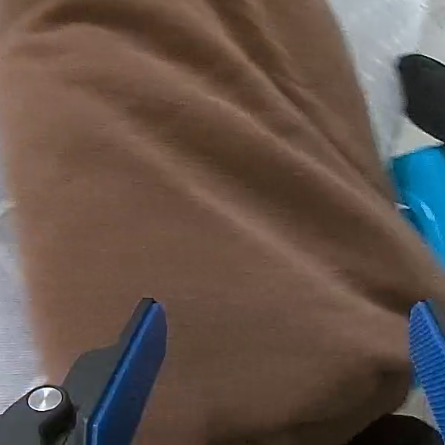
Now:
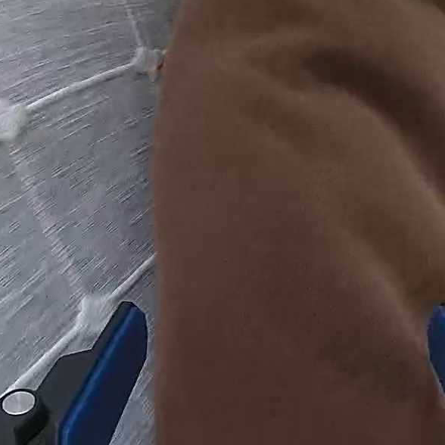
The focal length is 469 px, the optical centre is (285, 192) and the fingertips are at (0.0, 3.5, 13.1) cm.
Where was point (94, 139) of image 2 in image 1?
out of view
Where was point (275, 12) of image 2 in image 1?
[26, 0]
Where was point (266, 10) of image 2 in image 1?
[22, 1]
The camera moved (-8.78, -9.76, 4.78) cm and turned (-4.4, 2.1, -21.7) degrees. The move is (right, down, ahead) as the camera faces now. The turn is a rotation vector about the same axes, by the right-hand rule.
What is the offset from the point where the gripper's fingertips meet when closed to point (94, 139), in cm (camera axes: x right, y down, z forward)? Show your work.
Same point in image 1: out of view, so can't triangulate
Depth ≈ 15.6 cm
Right of the camera ≈ -6.8 cm
Down from the camera ≈ -1.9 cm
Offset = (right, down, depth) - fingertips = (-6.8, -1.9, 15.6) - (0.0, 3.5, 13.1) = (-6.8, -5.4, 2.5) cm
Between the fingers? no
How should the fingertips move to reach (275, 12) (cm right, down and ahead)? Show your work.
Same point in image 1: (26, 0)
Lens distortion: too large to triangulate
Depth ≈ 13.5 cm
Right of the camera ≈ -0.3 cm
Down from the camera ≈ -5.5 cm
Offset = (right, down, depth) - fingertips = (-0.3, -5.5, 13.5) - (0.0, 3.5, 13.1) = (-0.3, -9.0, 0.4) cm
Between the fingers? no
